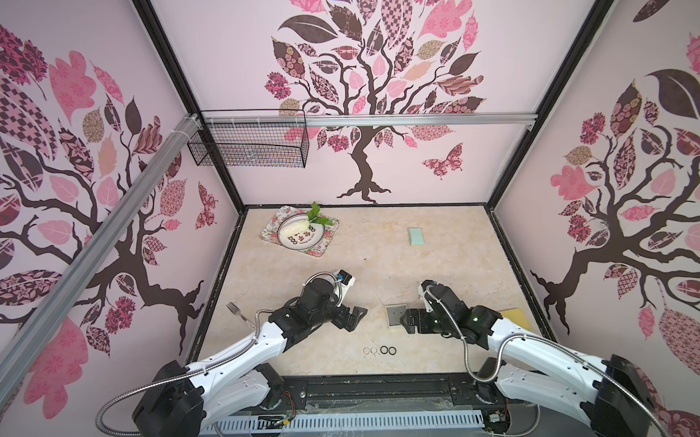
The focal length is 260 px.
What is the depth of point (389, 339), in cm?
85.3
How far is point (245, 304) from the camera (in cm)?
93.1
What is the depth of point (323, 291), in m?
0.618
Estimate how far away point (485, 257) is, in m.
1.051
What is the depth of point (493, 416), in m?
0.763
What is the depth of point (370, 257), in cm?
106.0
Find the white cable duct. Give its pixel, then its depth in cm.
(376, 421), 71.3 cm
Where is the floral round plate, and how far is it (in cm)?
(296, 232), 109.7 cm
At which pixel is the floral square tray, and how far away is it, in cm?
(291, 227), 108.2 cm
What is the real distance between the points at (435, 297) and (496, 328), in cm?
14.0
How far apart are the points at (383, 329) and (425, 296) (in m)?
0.271
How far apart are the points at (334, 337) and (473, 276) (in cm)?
55.9
